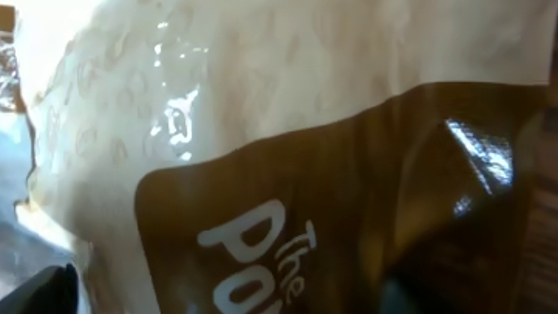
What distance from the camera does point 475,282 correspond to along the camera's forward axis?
3.69 inches

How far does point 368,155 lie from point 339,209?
0.011 m

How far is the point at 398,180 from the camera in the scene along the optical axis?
0.086 m

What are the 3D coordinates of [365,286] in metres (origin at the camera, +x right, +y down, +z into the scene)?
(0.015, 0.023, 0.094)

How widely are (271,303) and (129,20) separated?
0.182 feet

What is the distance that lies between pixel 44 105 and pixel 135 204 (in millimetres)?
31

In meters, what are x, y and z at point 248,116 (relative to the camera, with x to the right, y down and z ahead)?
(-0.005, -0.007, 0.081)

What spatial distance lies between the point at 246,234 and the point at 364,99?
0.096ft

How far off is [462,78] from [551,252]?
33mm

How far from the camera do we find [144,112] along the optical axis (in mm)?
85

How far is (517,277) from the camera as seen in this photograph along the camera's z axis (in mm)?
91

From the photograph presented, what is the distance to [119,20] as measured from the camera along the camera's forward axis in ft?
0.278

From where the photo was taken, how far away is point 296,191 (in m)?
0.084

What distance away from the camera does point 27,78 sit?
99 millimetres

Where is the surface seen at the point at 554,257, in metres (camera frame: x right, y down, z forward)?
(0.044, 0.016, 0.087)

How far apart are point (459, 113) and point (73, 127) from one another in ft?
0.230

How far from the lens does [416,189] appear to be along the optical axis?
0.286 feet

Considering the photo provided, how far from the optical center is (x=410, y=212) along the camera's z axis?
89 millimetres
